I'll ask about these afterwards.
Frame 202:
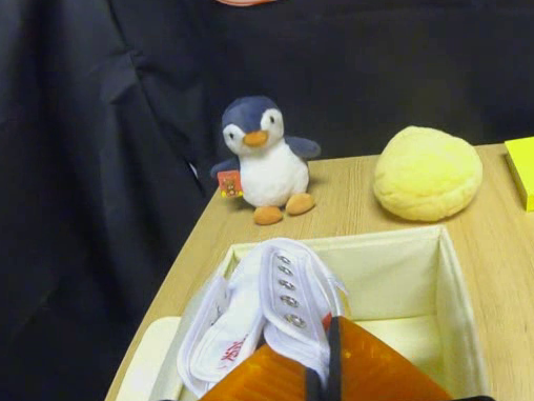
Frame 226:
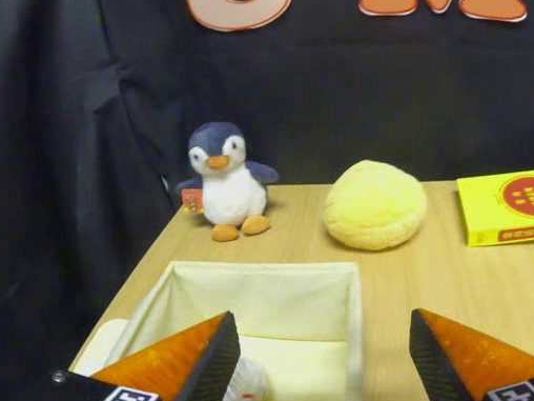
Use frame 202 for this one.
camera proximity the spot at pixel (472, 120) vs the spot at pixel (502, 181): The spot at pixel (502, 181)
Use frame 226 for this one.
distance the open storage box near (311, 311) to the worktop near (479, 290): 10.6 inches
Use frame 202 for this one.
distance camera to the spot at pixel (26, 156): 26.4 inches
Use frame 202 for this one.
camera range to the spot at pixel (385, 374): 3.7 inches
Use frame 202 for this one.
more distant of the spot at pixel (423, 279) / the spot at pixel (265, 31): The spot at pixel (265, 31)
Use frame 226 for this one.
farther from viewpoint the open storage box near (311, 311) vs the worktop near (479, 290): The worktop
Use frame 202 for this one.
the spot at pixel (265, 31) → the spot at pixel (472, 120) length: 20.5 inches
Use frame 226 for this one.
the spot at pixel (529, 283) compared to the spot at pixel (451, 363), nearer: The spot at pixel (451, 363)
